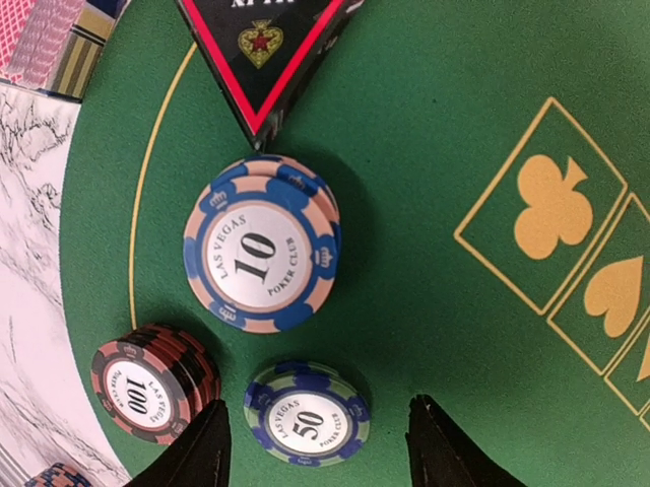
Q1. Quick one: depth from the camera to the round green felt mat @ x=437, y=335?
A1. 10.0 cm from the camera.

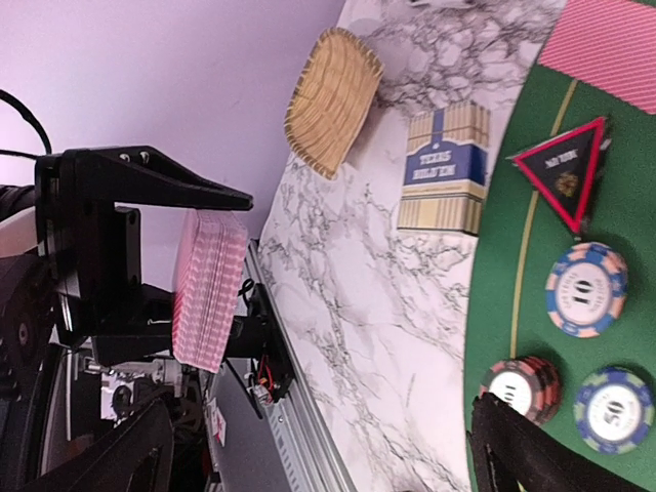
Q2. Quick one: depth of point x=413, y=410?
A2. 23.5 cm from the camera.

